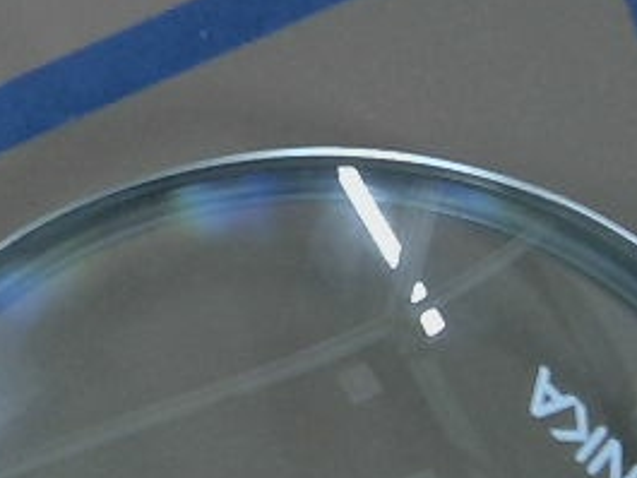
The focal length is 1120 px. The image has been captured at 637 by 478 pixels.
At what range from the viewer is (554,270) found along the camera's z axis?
0.197 metres

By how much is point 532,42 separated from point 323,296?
0.056 m

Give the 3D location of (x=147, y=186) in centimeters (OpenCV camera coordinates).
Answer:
(-2.9, -0.9, 19.0)

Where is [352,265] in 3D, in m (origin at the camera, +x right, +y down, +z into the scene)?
(0.006, 0.005, 0.196)

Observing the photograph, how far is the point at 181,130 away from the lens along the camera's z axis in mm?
188

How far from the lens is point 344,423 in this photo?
200 mm

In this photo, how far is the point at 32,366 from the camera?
0.193m

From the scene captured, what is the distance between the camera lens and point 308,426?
7.86 inches

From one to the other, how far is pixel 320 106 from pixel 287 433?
0.058 metres

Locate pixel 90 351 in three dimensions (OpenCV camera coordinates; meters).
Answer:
(-0.040, 0.020, 0.194)

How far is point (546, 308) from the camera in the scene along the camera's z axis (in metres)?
0.199

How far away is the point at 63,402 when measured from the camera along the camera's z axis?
0.640ft

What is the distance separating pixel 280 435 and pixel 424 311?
34mm

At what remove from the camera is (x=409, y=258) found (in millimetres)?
196

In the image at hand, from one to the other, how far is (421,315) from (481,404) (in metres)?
0.020

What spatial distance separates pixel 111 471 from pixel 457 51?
95 millimetres

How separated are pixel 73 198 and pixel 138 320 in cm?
2.4

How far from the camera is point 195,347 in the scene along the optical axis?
0.196 meters
